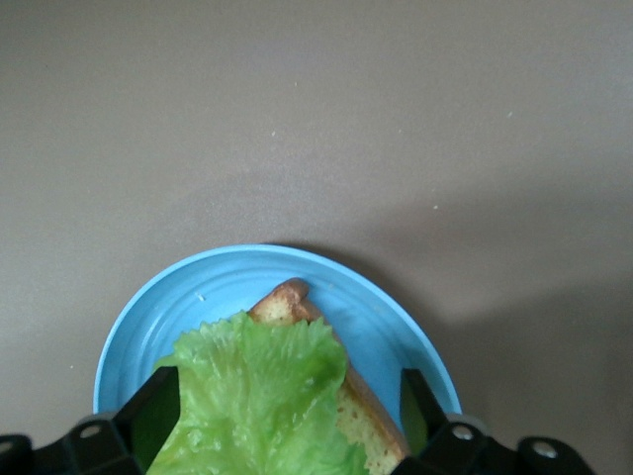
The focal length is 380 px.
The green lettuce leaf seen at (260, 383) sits 2 centimeters from the gripper's fingertips.
